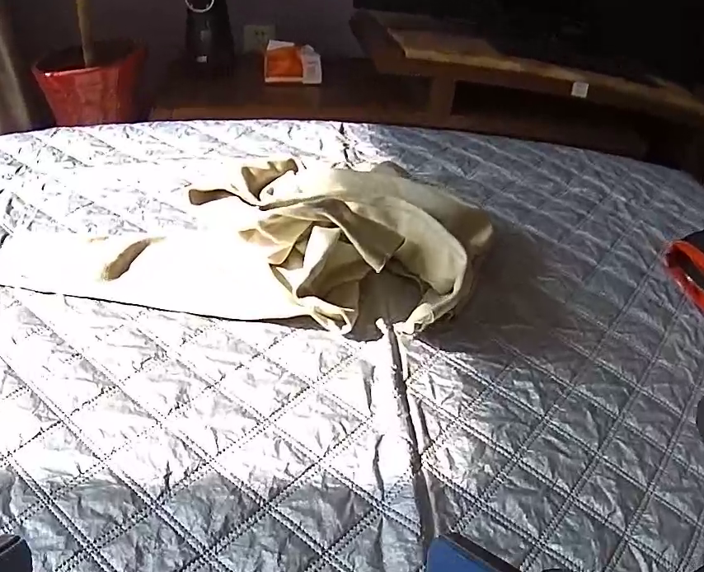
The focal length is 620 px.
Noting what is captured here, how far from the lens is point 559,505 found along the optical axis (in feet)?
1.28

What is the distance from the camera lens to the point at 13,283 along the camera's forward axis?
1.671 ft

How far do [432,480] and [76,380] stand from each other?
0.27 m

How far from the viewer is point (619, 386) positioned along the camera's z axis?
0.49 meters

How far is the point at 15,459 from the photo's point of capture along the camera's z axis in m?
0.36

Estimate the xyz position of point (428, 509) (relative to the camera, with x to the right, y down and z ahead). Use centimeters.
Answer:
(5.2, 14.1, 37.5)

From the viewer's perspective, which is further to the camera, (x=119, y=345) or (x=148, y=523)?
(x=119, y=345)

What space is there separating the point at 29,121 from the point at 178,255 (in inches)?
38.58

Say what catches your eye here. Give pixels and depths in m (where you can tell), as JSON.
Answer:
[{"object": "bed", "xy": [149, 461], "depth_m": 0.379}, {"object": "beige garment", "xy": [315, 246], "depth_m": 0.484}, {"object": "thin cord", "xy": [406, 396]}]

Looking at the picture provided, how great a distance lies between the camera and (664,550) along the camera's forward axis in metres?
0.37

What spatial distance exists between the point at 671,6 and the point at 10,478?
1.67m

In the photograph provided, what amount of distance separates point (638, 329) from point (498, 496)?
271mm

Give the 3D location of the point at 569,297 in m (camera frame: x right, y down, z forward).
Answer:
(0.217, 0.004, 0.587)

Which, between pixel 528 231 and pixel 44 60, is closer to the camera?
pixel 528 231

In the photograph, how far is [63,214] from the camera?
1.997 ft

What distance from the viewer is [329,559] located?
0.34 meters

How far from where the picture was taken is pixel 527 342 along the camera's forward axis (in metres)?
0.52

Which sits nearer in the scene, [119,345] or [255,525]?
[255,525]
